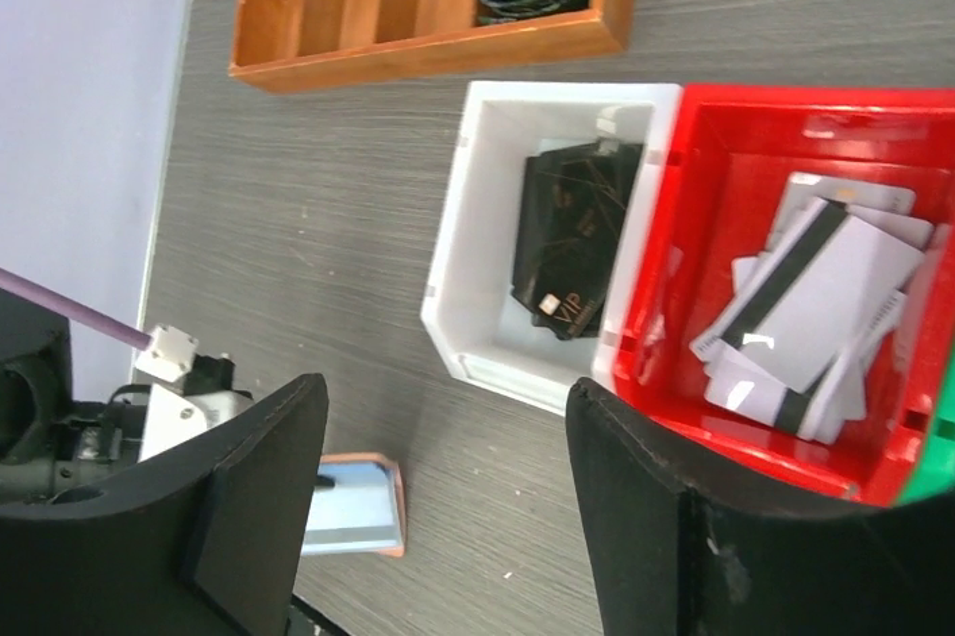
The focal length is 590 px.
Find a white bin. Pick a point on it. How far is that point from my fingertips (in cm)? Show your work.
Where the fingertips would meet: at (441, 390), depth: about 14.9 cm
White bin: at (526, 119), depth: about 34.9 cm
Forward = object depth - fingertip depth = 34.9 - 14.9 = 20.0 cm
Right of the fingertips: about 4.6 cm
Down from the fingertips: about -13.8 cm
Distance = sqrt(forward^2 + right^2 + down^2) = sqrt(20.0^2 + 4.6^2 + (-13.8)^2) = 24.7 cm
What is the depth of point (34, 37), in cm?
60.6
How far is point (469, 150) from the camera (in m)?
0.34
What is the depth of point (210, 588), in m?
0.08
